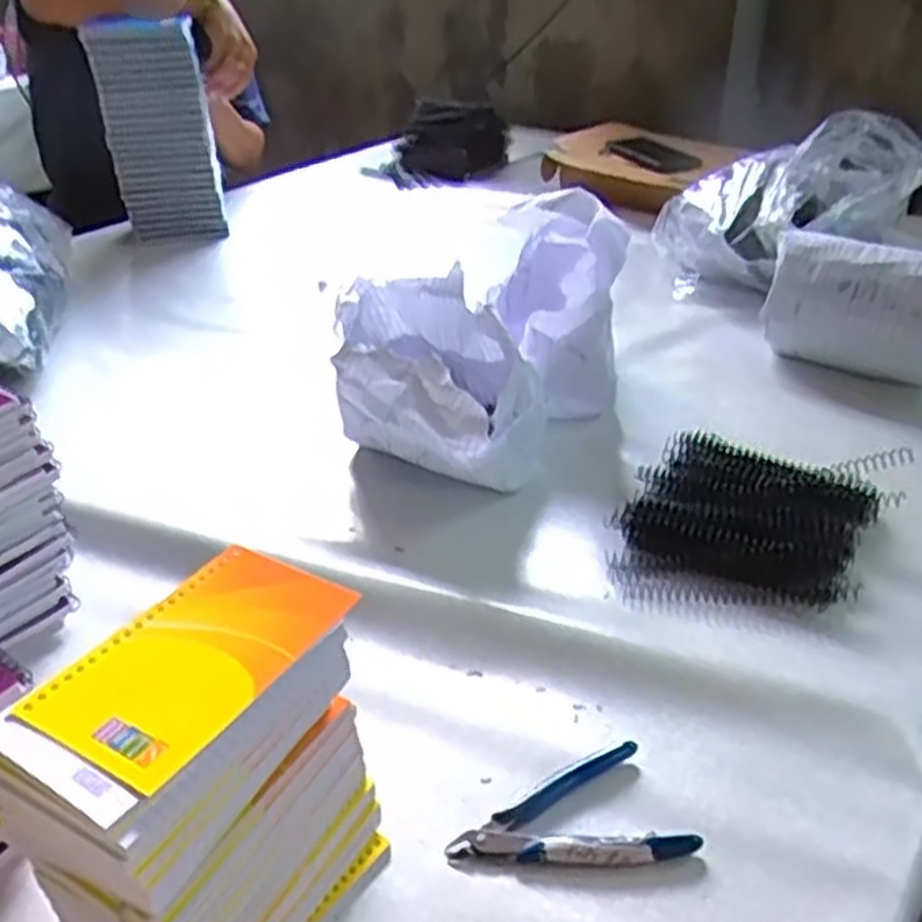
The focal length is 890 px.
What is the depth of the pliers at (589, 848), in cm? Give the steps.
Edge pixels: (447, 860), (635, 744)
True size across the view ≈ 11.4 cm
Apparent size = √((635 − 447)² + (860 − 744)²) = 221 px
Distance from the camera = focal length × true size ÷ apparent size = 890 × 11.4 ÷ 221 = 45.9 cm
